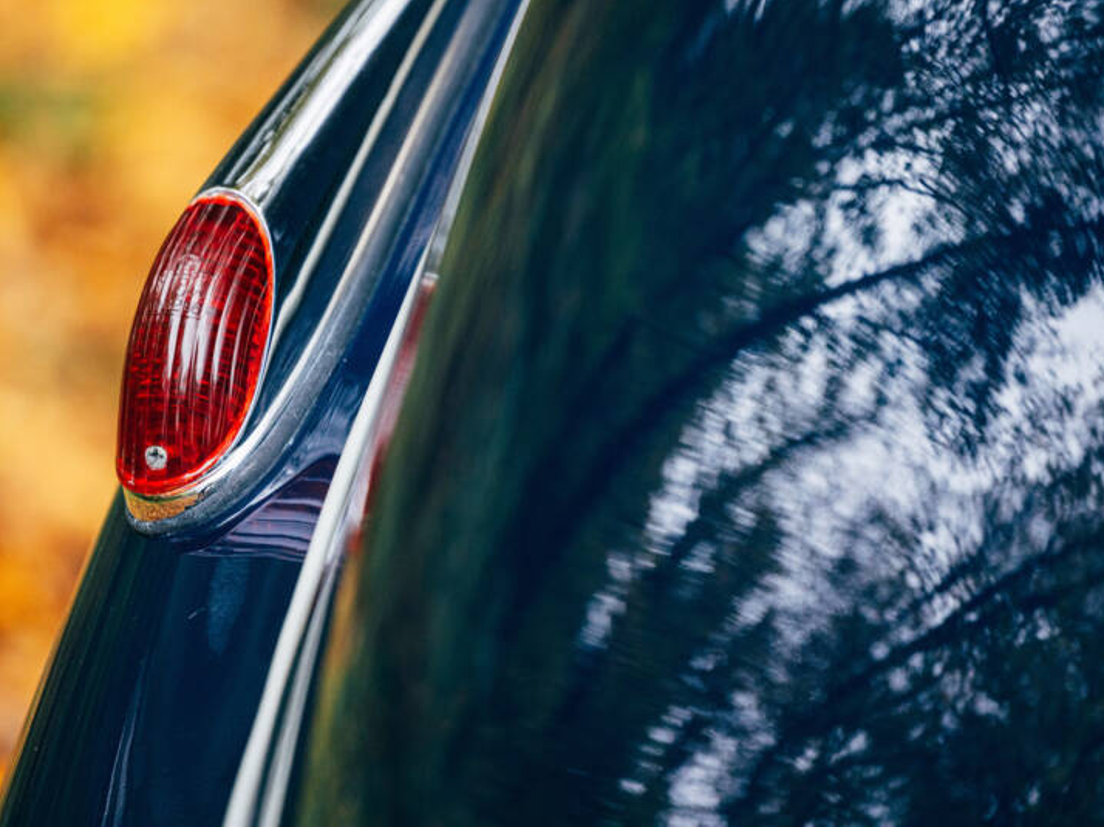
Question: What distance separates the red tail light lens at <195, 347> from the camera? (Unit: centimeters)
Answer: ~56 cm

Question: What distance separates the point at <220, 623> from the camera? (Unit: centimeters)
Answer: ~53 cm

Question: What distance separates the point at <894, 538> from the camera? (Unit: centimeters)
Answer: ~45 cm

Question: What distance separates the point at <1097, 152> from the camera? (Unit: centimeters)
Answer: ~47 cm

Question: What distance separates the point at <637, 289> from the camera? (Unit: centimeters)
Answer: ~48 cm

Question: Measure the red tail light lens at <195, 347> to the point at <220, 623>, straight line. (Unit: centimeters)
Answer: ~9 cm

